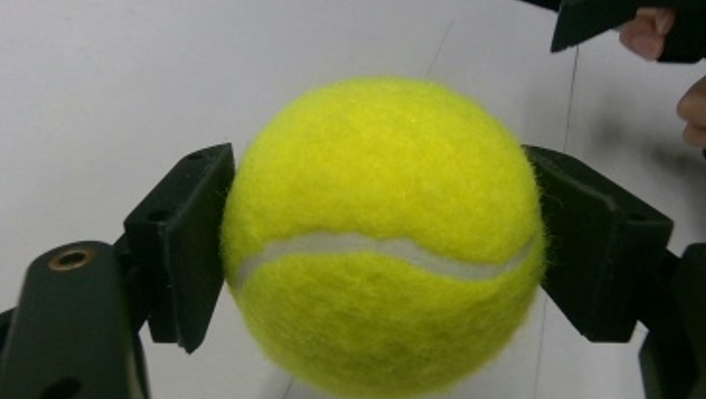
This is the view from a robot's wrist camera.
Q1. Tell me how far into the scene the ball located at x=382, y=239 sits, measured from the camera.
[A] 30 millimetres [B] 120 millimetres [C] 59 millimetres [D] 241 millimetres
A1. C

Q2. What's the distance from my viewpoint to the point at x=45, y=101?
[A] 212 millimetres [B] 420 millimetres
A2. A

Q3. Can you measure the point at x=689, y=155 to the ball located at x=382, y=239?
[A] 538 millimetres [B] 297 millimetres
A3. B

